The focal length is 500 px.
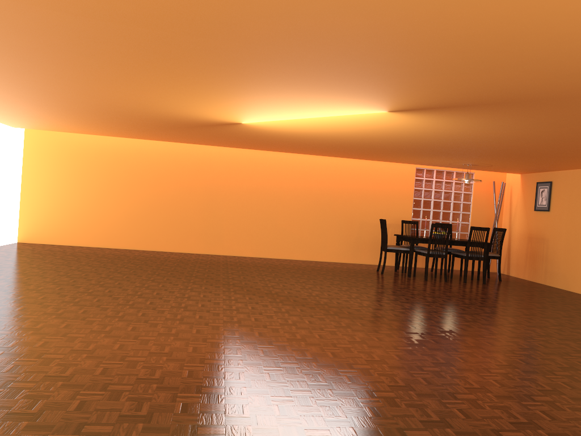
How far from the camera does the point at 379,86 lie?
3.30 m

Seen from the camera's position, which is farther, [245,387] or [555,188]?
[555,188]

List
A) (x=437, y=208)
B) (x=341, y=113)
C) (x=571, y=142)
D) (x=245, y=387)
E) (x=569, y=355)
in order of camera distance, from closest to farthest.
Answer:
(x=245, y=387) < (x=569, y=355) < (x=341, y=113) < (x=571, y=142) < (x=437, y=208)

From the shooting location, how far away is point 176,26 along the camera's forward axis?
8.04 ft

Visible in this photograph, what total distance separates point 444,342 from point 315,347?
1.02 m

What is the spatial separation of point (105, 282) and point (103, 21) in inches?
122

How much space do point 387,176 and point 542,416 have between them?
644 cm

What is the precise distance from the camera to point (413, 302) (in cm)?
517

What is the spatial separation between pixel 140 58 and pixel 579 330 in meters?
4.18

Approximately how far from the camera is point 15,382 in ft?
7.44

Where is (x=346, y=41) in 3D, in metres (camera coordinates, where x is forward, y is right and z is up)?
(2.47, 0.28, 0.87)

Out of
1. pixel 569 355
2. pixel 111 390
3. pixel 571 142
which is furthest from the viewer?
pixel 571 142

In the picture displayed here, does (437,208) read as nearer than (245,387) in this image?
No

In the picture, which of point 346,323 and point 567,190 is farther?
point 567,190

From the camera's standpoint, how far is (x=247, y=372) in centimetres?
265

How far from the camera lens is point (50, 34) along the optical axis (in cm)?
274

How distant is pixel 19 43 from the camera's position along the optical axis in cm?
295

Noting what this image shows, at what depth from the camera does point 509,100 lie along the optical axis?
3414 millimetres

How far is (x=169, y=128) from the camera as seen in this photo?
6.13m

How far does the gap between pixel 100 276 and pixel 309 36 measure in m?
3.79

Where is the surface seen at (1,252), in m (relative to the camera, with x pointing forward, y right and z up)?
(6.47, -3.71, -0.45)

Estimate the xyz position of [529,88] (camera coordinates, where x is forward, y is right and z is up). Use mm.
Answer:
(3074, 1461, 789)

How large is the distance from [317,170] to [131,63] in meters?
5.38
